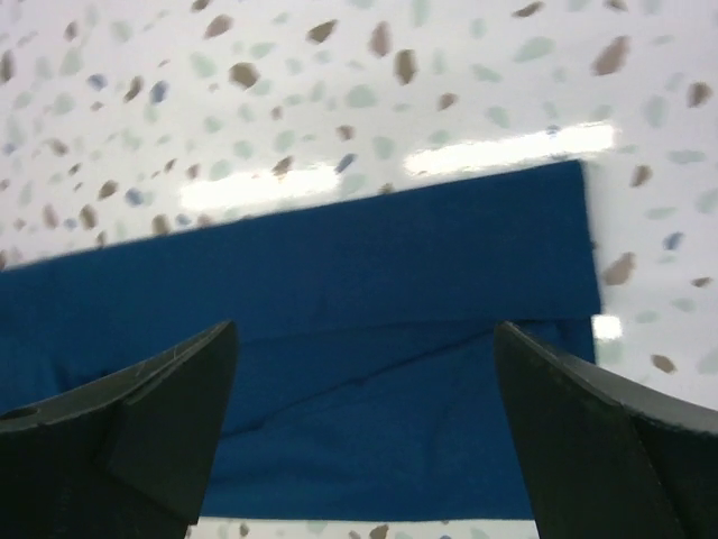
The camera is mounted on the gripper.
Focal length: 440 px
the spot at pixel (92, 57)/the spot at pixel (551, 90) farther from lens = The spot at pixel (92, 57).
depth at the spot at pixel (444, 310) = 285 mm.
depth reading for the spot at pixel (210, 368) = 123 mm.
